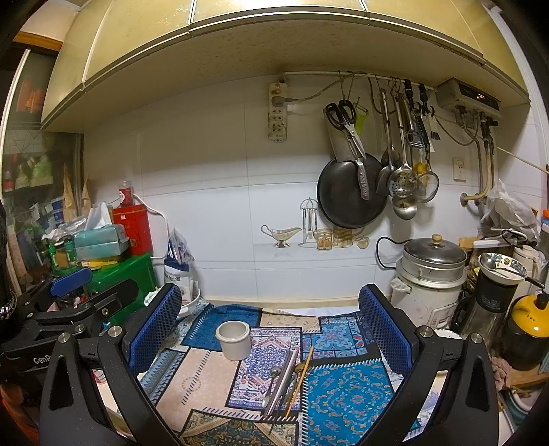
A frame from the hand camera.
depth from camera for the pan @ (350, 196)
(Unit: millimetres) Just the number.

584

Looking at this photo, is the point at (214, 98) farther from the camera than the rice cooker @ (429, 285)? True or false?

True.

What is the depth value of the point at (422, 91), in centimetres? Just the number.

46.5

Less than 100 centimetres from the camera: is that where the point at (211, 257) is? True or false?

True.

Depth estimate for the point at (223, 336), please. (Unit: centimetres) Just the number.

53.8

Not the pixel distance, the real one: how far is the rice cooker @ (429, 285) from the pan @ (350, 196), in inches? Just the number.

13.7

